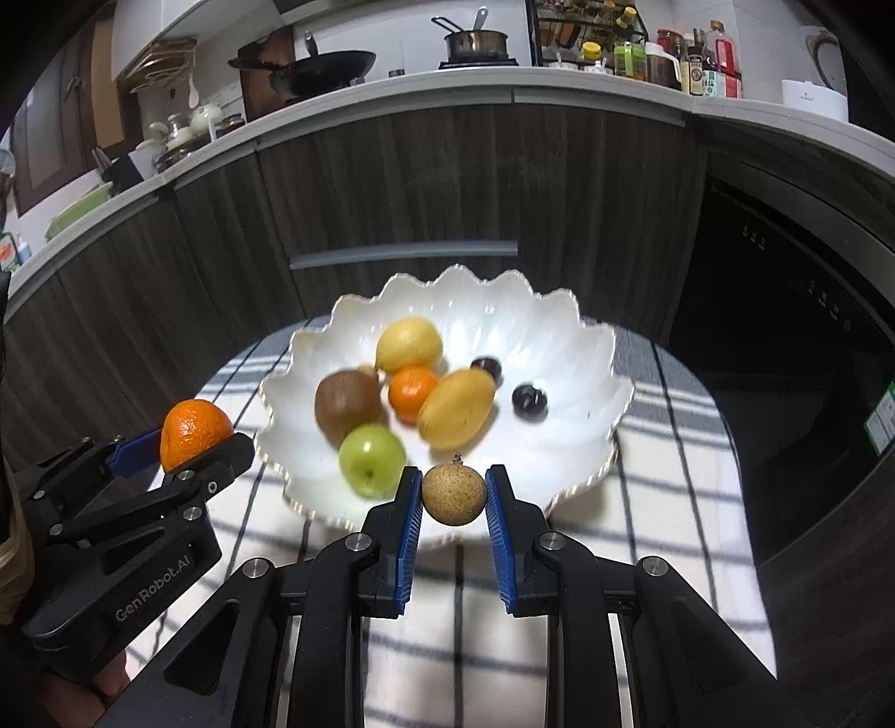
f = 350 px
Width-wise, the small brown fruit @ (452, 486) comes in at 2.1 centimetres.
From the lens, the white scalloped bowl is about 31.5 centimetres away.
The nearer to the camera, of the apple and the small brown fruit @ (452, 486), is the small brown fruit.
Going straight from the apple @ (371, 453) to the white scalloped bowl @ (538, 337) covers 18.7 centimetres.
